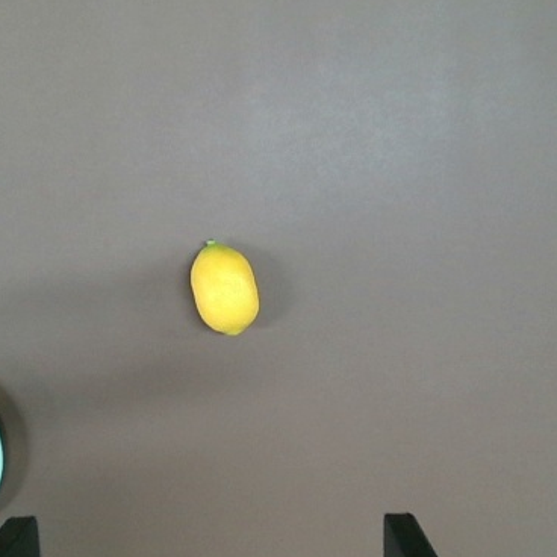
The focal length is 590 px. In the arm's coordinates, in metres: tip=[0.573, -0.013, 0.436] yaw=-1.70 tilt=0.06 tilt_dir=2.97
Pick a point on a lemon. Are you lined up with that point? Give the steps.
Lemon: pixel (223, 277)
Going straight down, the gripper lands at: (237, 299)
Gap right in the image: about -0.013 m
Gap up in the image: about 0.020 m
Image right, in the arm's axes = (cos(yaw), sin(yaw)) = (cos(-1.70), sin(-1.70)) = (-0.129, -0.992)
Image up, in the arm's axes = (-sin(yaw), cos(yaw)) = (0.992, -0.129)
Move = gap right * image right + gap up * image up = -0.013 * (-0.129, -0.992) + 0.020 * (0.992, -0.129) = (0.022, 0.010) m
New position = tip + move = (0.573, -0.013) + (0.022, 0.010) = (0.595, -0.003) m
Length of the move = sqrt(0.022^2 + 0.010^2) = 0.024 m
Lined up (within 0.02 m)? 0.024 >= 0.02, so no
